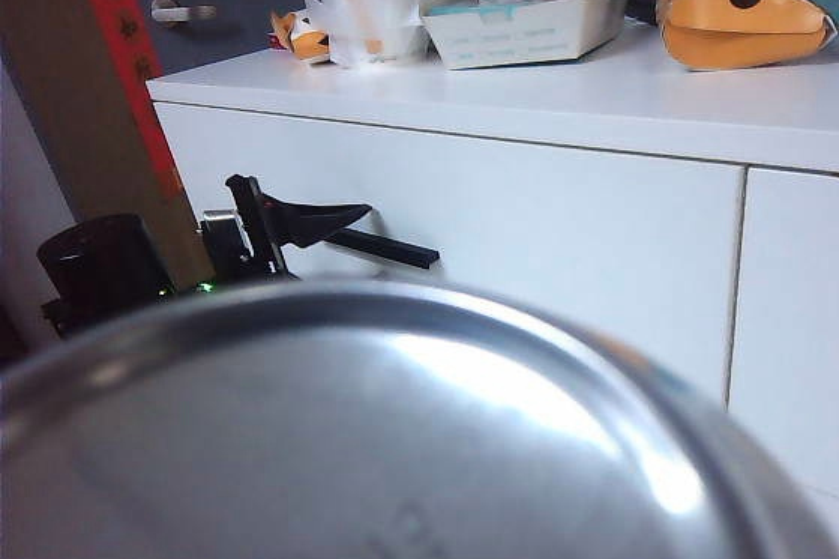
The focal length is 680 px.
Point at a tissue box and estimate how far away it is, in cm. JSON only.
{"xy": [532, 26], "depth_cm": 47.4}
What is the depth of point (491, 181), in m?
0.443
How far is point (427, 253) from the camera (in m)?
0.511
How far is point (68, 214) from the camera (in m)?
1.644
